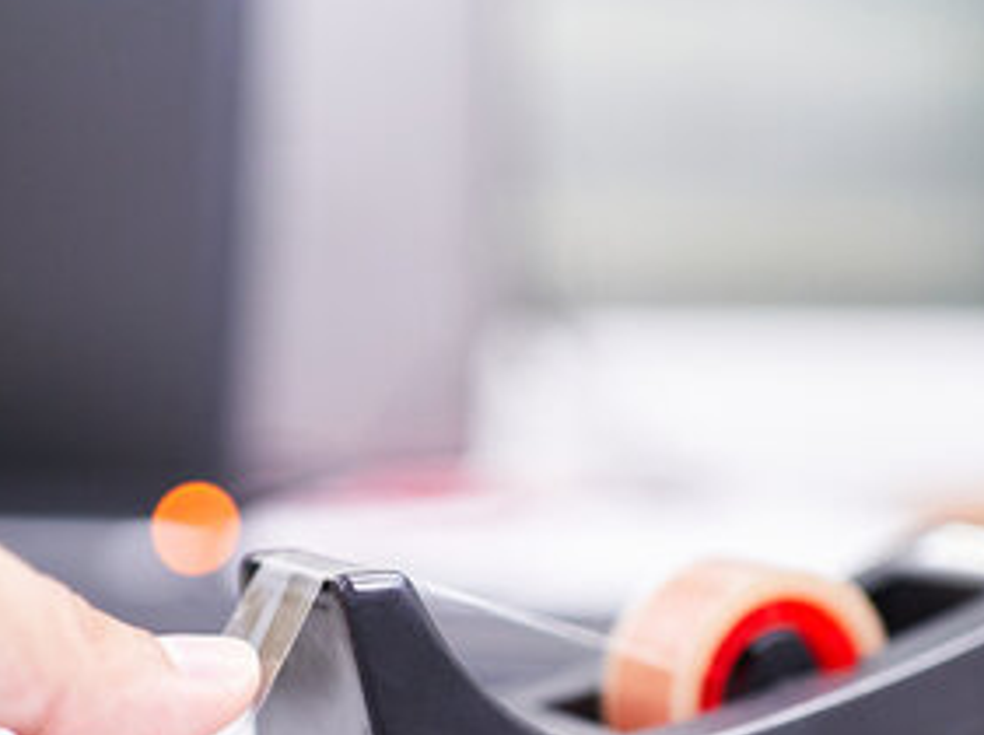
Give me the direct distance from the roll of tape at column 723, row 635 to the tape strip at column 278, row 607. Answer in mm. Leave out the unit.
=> 75
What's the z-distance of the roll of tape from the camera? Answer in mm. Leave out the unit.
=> 411
